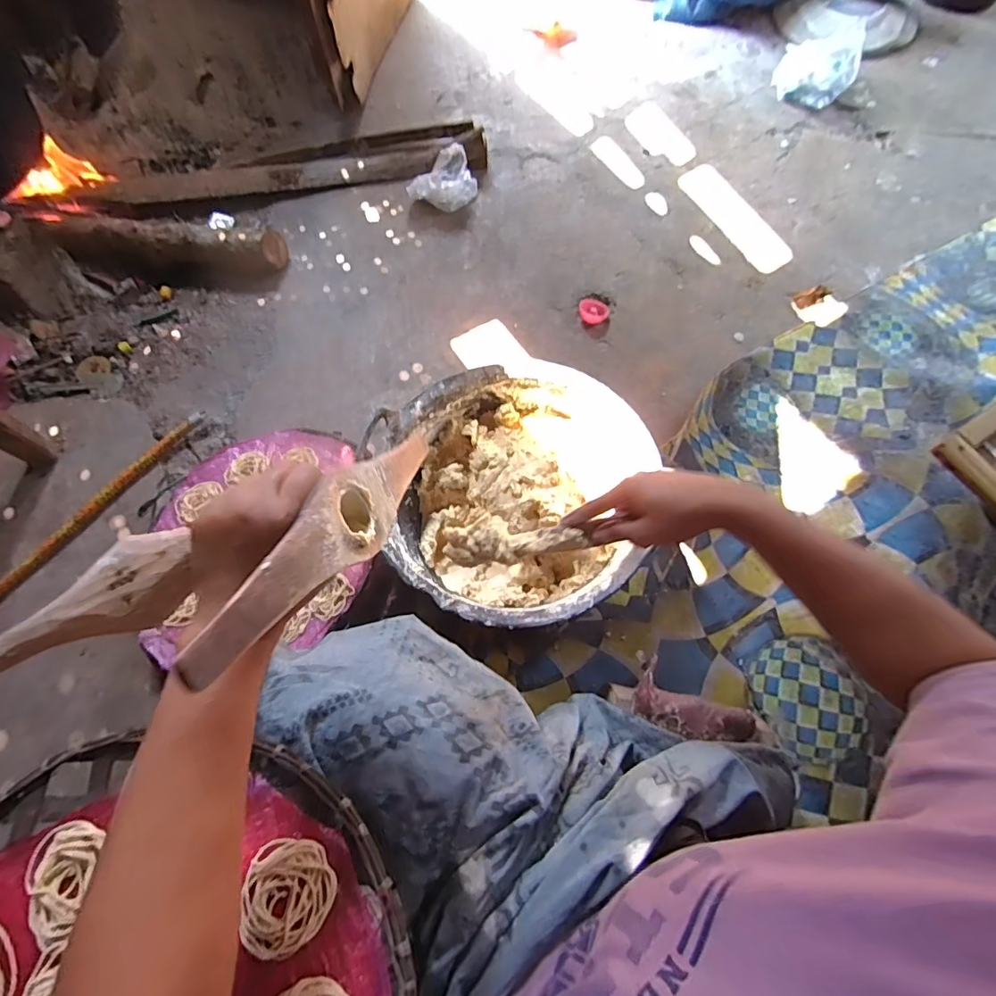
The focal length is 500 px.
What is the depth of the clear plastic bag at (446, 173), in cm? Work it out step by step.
Edges: (463, 146), (411, 200)
Physical span ≈ 17.9 cm
Span in pixels = √((463 - 411)² + (200 - 146)²) = 75 px
Depth = focal length × physical span / span in pixels = 500 × 17.9 / 75 = 119.3 cm
